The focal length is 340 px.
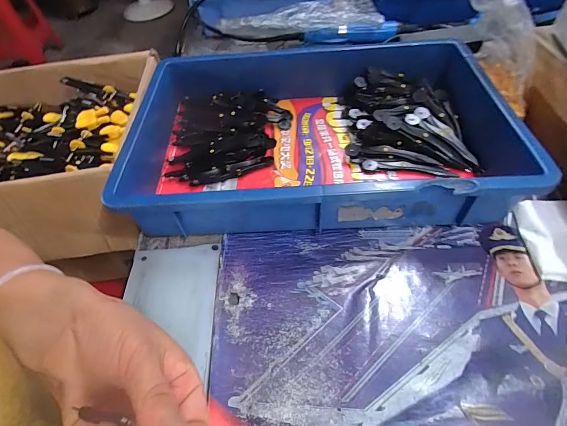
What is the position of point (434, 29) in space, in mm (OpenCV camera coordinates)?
(246, -299, 572)

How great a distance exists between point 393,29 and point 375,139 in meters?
0.30

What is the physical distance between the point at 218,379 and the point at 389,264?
20.1 cm

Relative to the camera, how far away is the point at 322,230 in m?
0.38

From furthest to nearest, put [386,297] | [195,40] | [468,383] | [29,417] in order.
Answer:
[195,40] > [386,297] > [468,383] > [29,417]

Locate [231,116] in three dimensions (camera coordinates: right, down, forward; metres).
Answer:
(-0.072, -0.132, 0.469)

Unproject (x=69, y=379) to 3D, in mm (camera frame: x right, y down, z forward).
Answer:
(-127, 98, 195)

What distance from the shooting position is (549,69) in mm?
409

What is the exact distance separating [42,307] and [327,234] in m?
0.27

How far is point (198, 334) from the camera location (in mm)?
308

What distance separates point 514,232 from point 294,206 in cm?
24.0

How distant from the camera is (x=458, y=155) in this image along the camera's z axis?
417 millimetres

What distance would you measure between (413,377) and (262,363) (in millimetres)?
128

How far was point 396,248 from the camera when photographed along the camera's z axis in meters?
0.37

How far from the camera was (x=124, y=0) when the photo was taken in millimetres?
2153

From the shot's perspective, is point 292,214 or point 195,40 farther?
point 195,40

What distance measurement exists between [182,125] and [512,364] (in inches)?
18.31

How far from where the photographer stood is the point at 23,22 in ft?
5.81

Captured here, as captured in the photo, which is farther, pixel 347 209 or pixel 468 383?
pixel 347 209

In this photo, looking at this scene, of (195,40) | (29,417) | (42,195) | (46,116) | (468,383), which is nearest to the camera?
(29,417)

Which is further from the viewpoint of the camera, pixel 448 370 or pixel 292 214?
pixel 292 214

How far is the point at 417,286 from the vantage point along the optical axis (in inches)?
13.33

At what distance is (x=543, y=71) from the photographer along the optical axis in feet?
1.36
